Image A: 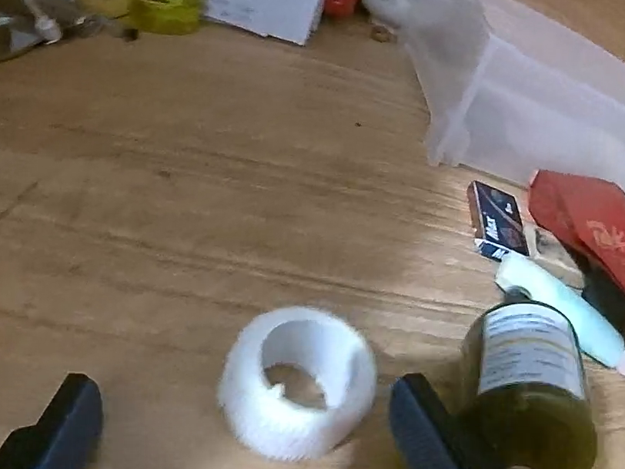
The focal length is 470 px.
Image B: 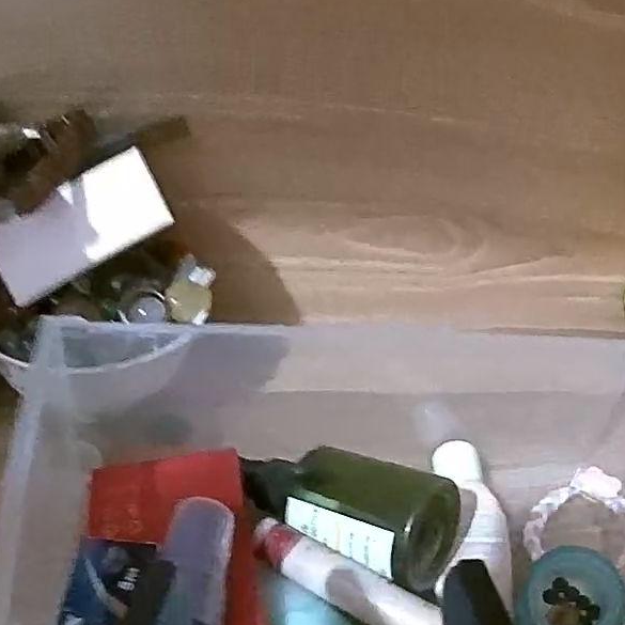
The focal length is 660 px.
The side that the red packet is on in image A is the right.
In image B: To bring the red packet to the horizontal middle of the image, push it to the right.
